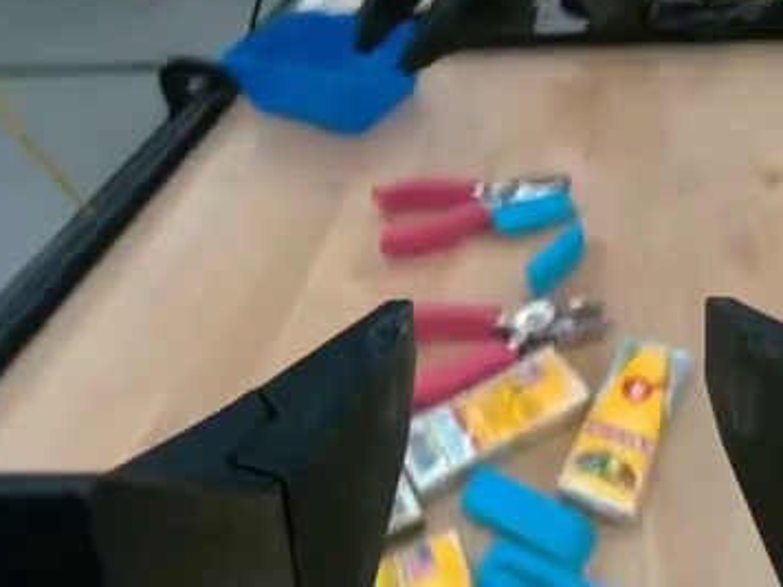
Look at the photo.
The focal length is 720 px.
Input: If this photo were printed on thin paper and viewed from the back against a light, which side would the yellow pack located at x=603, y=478 be on, left or right? Format: JSON
Output: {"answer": "left"}
Input: Would nudging the camera rightward bring the yellow pack closer to the middle of the view? Format: JSON
Output: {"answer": "yes"}
